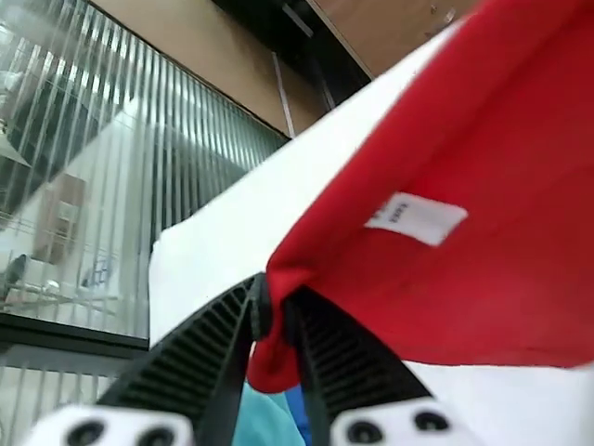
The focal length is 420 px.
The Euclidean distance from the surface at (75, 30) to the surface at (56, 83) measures 244 millimetres.
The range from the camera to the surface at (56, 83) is 957 millimetres.
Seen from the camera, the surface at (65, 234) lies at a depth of 758 millimetres.
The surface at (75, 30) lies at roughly 1106 millimetres from the camera.
